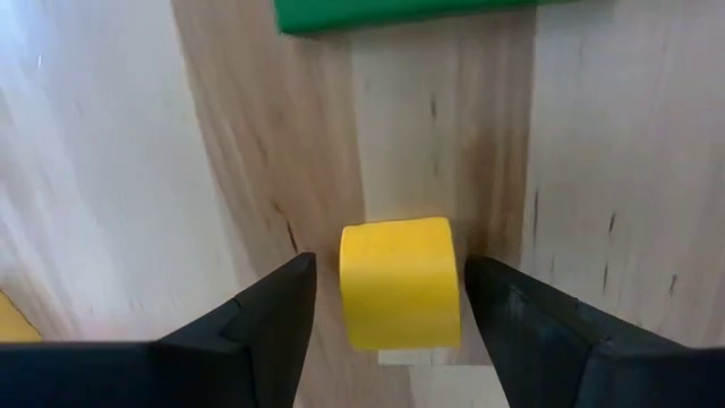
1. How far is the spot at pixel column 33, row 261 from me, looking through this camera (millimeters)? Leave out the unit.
123
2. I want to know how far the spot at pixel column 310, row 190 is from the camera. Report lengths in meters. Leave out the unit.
0.10
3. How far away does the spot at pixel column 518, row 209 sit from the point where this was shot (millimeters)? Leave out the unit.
100
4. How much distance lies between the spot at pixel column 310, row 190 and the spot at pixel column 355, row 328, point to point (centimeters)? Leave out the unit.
4
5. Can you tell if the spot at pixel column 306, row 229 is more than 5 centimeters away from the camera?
yes
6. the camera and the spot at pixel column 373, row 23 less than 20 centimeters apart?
yes
